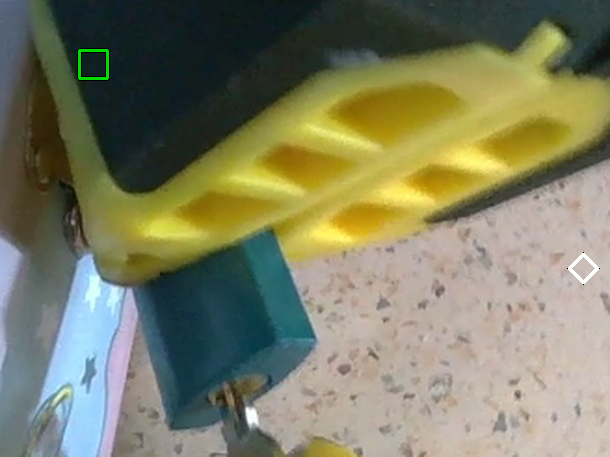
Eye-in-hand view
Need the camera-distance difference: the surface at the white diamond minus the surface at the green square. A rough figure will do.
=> The surface at the white diamond is 96 mm farther back.
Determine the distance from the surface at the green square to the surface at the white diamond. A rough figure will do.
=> Approximately 127 mm.
